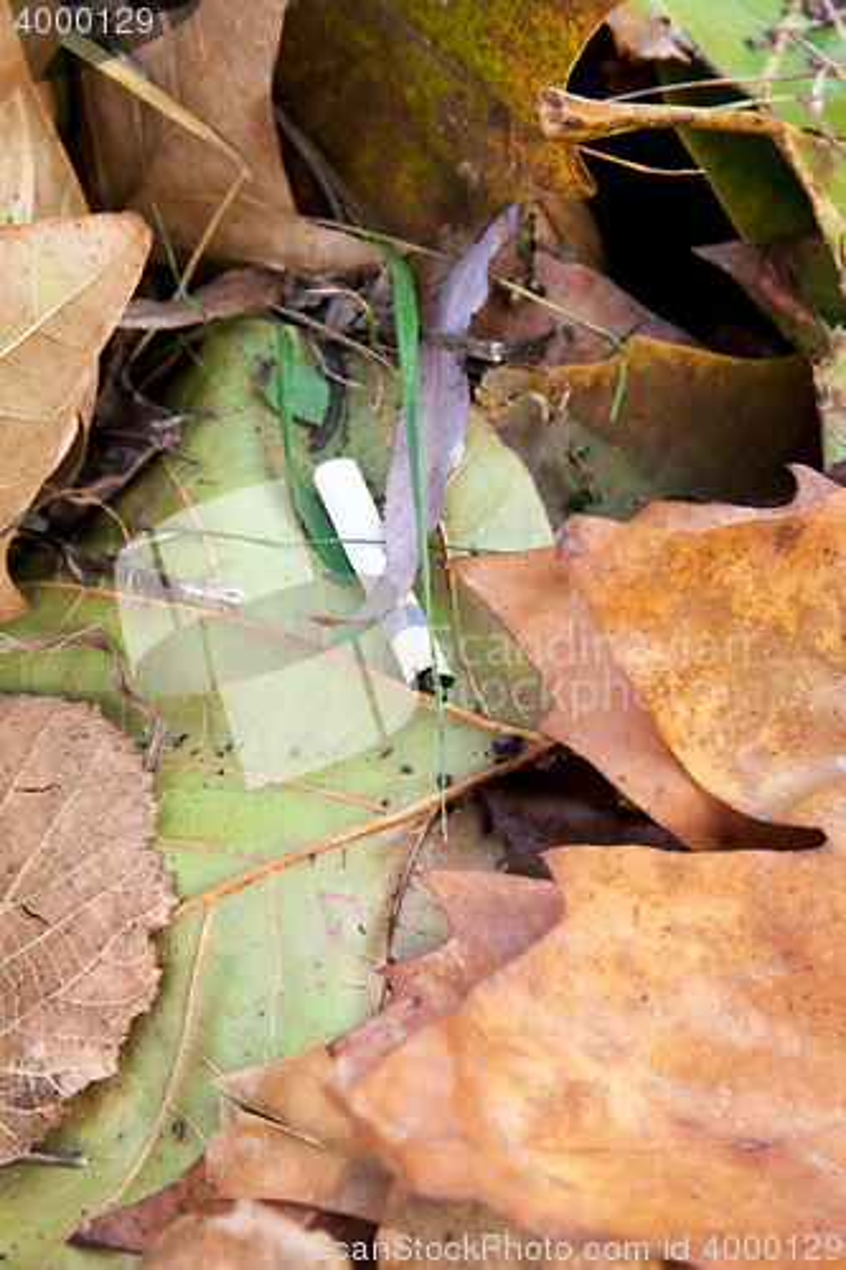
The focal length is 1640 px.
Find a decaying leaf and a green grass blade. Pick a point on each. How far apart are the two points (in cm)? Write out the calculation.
Decaying leaf: at (435, 420), depth ≈ 28.3 cm
Green grass blade: at (417, 468), depth ≈ 26.7 cm
Offset across the image ≈ 1.0 cm
Depth offset = 28.3 - 26.7 = 1.6 cm
Distance = √(offset across the image² + depth offset²) = √(1.0² + 1.6²) = 1.9 cm
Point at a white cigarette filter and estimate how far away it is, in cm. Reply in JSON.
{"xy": [372, 567], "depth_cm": 27.3}
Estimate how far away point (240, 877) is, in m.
0.255
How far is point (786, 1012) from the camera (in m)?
0.231
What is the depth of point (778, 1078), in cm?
22.9
